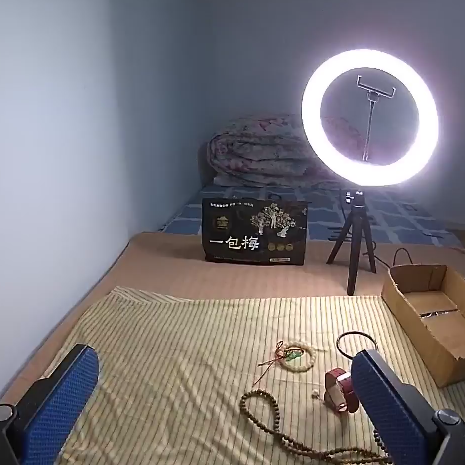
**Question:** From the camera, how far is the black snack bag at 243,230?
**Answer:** 68.4 cm

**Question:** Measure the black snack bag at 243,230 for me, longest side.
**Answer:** 23.5 cm

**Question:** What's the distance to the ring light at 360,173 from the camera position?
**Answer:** 52.3 cm

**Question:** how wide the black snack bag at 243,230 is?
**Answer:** 14.7 cm

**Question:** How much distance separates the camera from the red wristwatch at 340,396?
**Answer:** 34.3 cm

